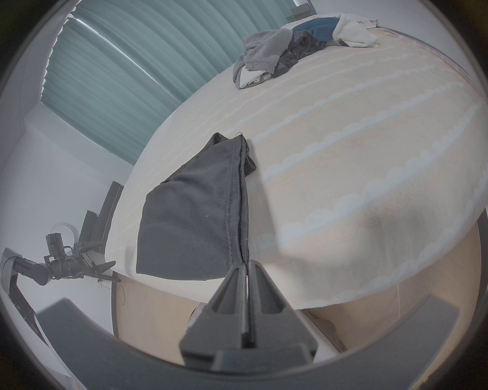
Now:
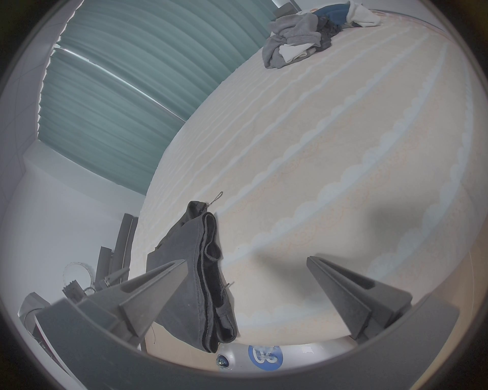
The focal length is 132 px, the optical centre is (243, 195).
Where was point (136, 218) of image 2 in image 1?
[122, 186]
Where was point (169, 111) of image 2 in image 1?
[167, 91]
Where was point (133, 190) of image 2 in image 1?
[124, 159]
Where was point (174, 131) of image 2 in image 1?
[170, 111]
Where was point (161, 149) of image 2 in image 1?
[155, 126]
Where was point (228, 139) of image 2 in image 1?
[177, 155]
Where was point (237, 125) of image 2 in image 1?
[185, 144]
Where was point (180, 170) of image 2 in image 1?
[153, 163]
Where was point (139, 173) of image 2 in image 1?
[132, 145]
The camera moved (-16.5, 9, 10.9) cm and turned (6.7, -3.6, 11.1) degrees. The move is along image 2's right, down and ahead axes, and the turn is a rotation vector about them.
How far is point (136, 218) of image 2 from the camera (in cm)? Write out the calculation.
Match in image 1: (122, 186)
Lens distortion: too large to triangulate
Depth ≈ 183.7 cm
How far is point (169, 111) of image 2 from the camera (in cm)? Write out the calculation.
Match in image 1: (167, 91)
Lens distortion: too large to triangulate
Depth ≈ 126.0 cm
